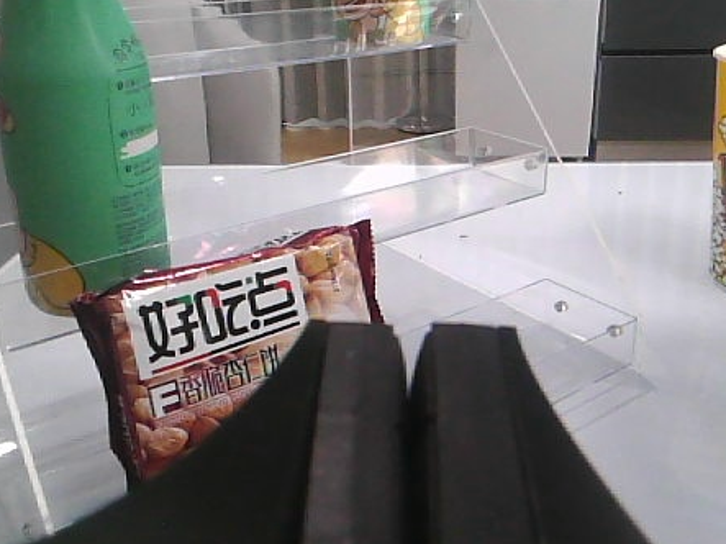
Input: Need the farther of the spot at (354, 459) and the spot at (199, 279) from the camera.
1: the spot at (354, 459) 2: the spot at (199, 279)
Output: 2
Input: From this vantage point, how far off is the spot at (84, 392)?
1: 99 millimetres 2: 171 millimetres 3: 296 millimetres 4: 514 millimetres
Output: 4
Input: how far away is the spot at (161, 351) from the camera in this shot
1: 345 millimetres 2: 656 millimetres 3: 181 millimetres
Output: 1
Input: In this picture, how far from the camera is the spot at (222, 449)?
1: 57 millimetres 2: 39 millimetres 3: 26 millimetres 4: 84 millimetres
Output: 4
